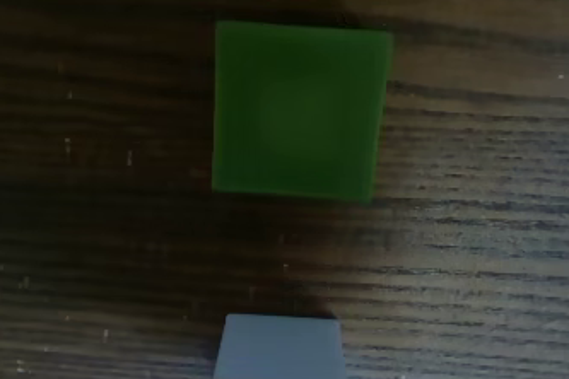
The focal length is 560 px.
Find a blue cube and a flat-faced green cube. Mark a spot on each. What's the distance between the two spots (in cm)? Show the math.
Blue cube: pixel (277, 352), depth: about 11.3 cm
Flat-faced green cube: pixel (298, 110), depth: about 8.6 cm
Difference in the image plane: about 4.2 cm
Depth difference = 11.3 - 8.6 = 2.7 cm
Straight-line distance = sqrt(difference in the image plane^2 + depth difference^2) = sqrt(4.2^2 + 2.7^2) = 5.0 cm
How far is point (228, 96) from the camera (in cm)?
8.5
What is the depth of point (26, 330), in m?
0.132
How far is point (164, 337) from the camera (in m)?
0.131
